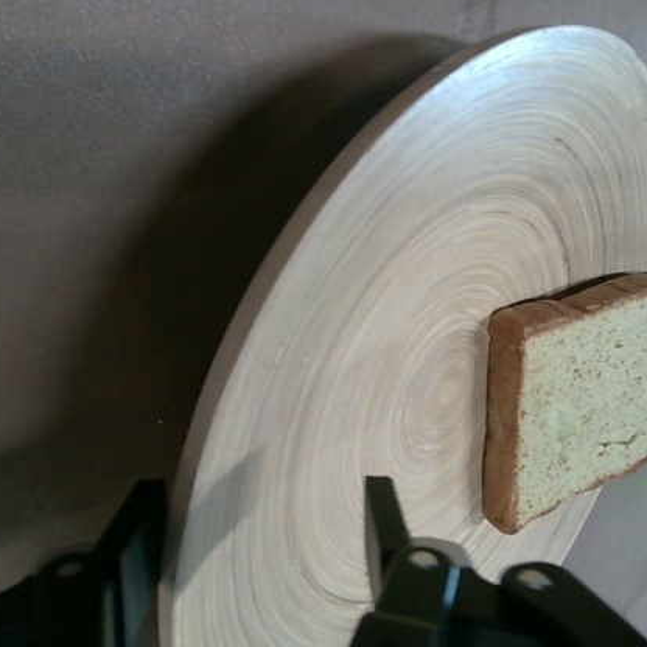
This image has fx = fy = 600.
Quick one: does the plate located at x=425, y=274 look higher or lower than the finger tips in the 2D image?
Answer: Higher
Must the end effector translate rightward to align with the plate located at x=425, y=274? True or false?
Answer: True
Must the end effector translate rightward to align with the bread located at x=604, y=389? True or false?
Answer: True
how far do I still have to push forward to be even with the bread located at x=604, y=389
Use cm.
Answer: Roughly 12.7 cm
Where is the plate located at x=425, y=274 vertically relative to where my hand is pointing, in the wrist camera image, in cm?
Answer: Up 5.9 cm
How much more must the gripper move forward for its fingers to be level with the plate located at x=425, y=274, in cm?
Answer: Roughly 6.2 cm
